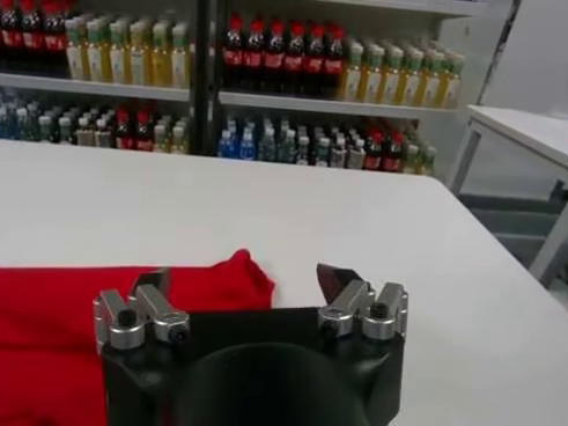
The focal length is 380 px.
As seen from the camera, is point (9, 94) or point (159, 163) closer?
point (159, 163)

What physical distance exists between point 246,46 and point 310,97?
28.1 centimetres

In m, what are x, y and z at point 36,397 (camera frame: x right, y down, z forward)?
(-0.178, 0.132, 0.258)

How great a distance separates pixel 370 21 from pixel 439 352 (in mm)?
1560

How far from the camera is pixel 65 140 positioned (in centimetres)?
138.7

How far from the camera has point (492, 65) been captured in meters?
1.309

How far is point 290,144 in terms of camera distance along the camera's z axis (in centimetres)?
146.6

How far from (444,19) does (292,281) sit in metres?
1.625

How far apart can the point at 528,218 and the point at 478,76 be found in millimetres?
1426

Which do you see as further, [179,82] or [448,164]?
[448,164]

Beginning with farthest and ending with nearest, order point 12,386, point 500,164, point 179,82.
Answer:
point 500,164 → point 179,82 → point 12,386

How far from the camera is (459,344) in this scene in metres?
0.366

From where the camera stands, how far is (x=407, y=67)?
1.400 metres

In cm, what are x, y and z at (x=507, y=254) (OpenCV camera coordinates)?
(28.7, 5.3, 51.5)

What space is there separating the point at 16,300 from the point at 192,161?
36.7cm

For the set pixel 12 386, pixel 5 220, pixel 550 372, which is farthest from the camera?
pixel 5 220

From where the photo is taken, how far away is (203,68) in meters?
1.234

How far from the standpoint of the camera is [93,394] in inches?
10.51

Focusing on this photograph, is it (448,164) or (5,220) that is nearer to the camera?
(5,220)

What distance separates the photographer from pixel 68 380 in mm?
274

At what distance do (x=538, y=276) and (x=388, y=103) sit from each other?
755mm

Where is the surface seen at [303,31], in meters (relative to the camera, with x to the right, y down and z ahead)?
(0.065, -0.627, 1.342)

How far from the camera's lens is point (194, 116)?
1297mm
